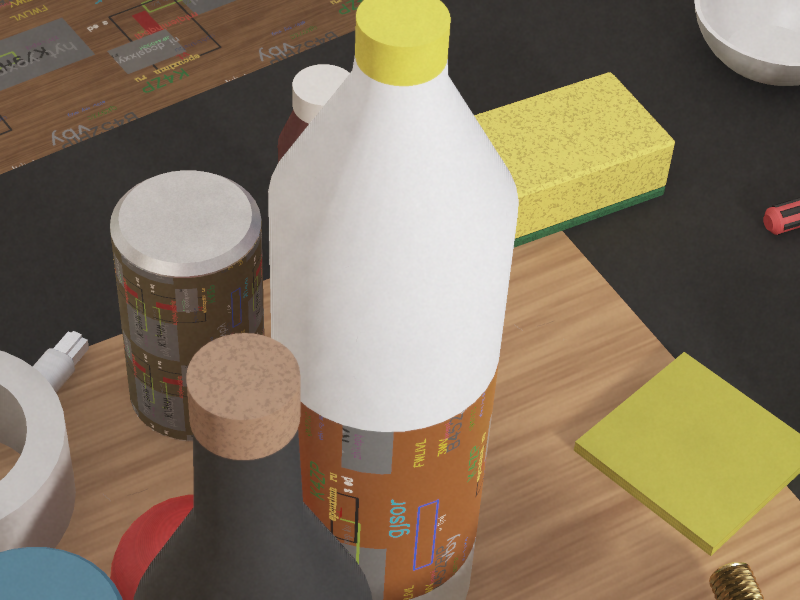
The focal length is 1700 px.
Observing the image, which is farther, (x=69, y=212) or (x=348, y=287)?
(x=69, y=212)

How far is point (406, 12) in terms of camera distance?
0.540m

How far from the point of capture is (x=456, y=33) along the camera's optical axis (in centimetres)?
103.1

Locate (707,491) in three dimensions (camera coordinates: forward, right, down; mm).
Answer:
(794, 144, 90)

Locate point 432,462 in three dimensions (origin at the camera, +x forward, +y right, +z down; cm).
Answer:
(64.3, 1.2, 6.2)

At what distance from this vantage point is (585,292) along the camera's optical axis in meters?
0.888

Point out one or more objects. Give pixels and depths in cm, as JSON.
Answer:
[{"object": "can", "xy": [182, 283], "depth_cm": 72.5}, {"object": "bottle", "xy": [395, 303], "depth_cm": 57.1}]

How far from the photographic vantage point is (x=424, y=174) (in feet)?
1.819

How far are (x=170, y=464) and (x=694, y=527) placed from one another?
24.6 cm

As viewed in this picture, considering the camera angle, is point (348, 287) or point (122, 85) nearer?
point (348, 287)

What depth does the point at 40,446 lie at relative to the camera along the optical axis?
745 millimetres

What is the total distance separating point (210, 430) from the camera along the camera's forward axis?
1.458 ft

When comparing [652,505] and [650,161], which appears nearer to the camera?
[652,505]

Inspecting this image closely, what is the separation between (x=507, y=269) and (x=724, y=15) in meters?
0.491

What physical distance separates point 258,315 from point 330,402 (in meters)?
0.164

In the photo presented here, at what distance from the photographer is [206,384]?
44.5 cm

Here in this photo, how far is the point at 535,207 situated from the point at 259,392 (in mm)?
466

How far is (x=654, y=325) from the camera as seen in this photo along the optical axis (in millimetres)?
875
